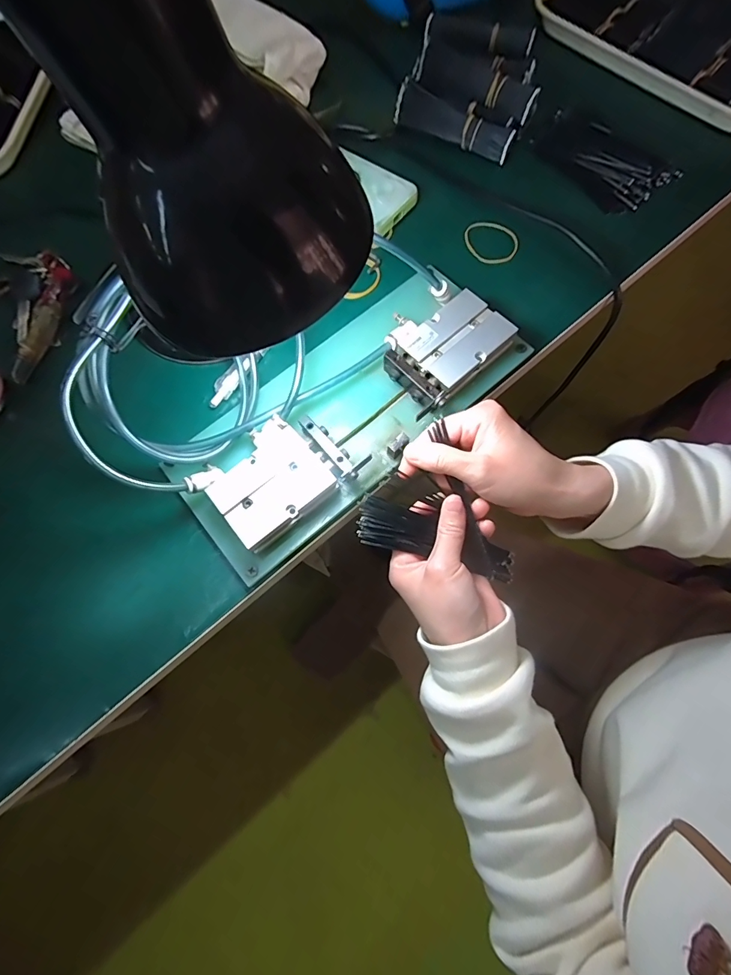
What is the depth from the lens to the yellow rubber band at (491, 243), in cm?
37.5
